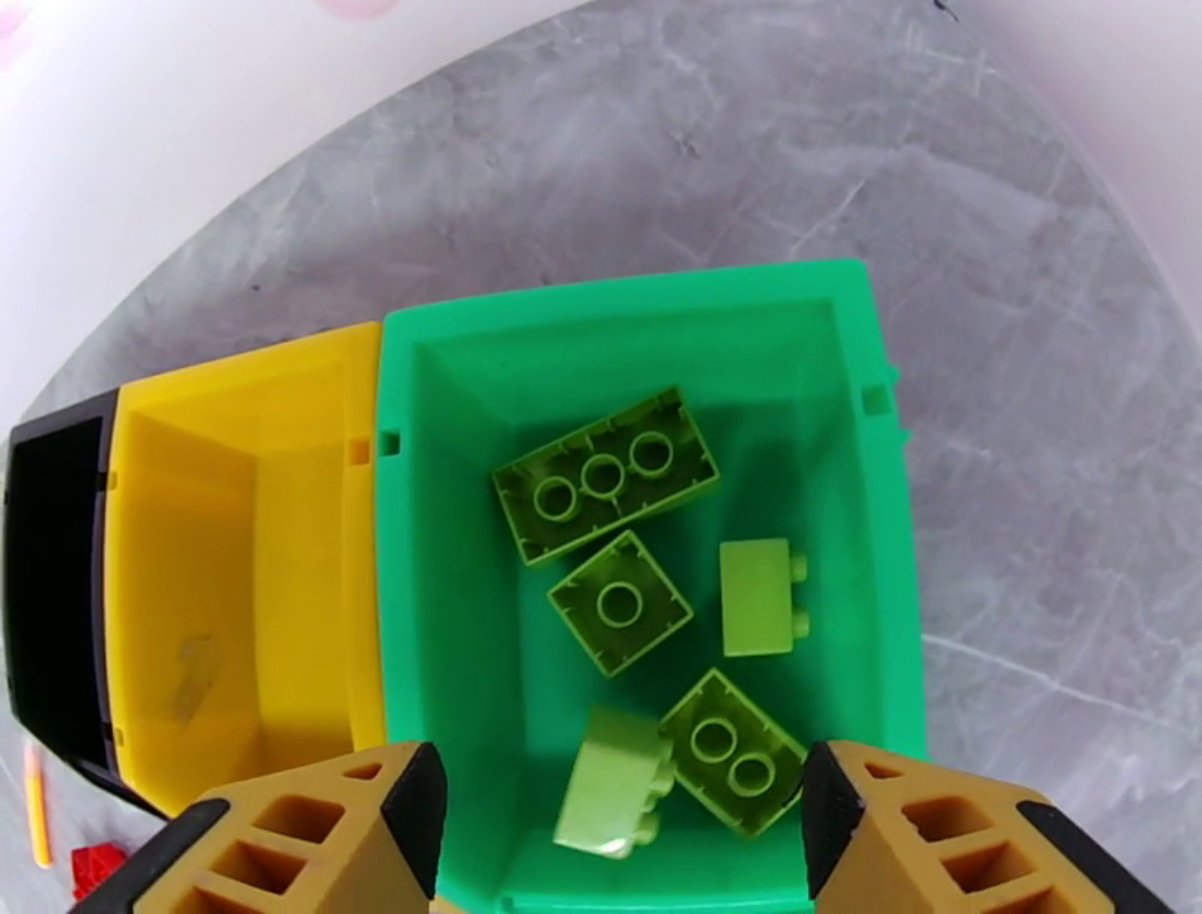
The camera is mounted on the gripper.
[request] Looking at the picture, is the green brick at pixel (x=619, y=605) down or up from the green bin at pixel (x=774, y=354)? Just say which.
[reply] Down.
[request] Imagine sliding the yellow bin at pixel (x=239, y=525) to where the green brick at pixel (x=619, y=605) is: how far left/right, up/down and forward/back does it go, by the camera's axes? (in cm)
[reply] Right by 15.3 cm / down by 1.5 cm / back by 4.1 cm.
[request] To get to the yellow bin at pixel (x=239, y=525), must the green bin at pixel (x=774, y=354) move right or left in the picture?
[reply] Left.
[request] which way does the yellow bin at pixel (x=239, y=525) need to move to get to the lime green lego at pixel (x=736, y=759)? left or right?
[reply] Right.
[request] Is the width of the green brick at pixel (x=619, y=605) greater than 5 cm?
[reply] No.
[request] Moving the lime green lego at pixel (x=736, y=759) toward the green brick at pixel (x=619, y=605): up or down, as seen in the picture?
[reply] Up.
